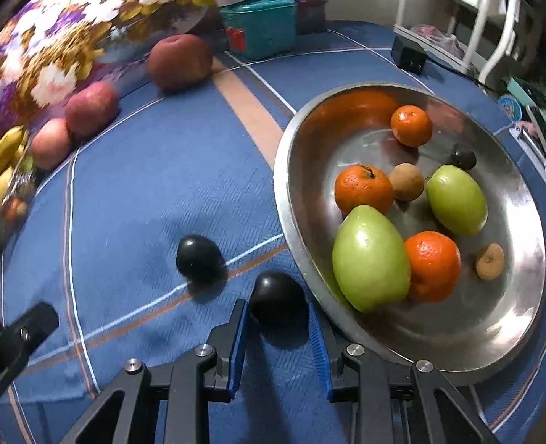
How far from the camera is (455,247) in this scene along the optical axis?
98mm

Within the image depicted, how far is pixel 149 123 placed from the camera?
0.210m

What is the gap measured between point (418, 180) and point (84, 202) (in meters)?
0.284

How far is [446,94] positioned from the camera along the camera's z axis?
220 millimetres

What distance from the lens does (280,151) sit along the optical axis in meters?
0.134

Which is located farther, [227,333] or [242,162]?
[242,162]

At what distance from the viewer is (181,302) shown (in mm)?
129

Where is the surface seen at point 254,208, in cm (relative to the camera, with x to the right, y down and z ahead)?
(-1.2, -0.9, 15.2)

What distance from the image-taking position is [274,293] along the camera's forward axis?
11.0cm

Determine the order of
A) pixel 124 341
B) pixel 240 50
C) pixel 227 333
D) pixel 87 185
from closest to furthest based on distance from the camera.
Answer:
pixel 227 333, pixel 124 341, pixel 87 185, pixel 240 50

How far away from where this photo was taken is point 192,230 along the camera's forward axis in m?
0.149

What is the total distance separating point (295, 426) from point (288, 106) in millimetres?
244

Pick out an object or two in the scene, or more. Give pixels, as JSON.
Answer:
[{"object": "bowl", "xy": [513, 350]}]

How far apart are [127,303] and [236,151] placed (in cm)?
13.8

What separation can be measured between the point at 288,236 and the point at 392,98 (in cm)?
17.0

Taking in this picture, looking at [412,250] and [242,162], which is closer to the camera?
[412,250]

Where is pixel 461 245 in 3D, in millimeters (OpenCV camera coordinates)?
(139, 13, 132)

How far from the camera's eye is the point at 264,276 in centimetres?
11.6
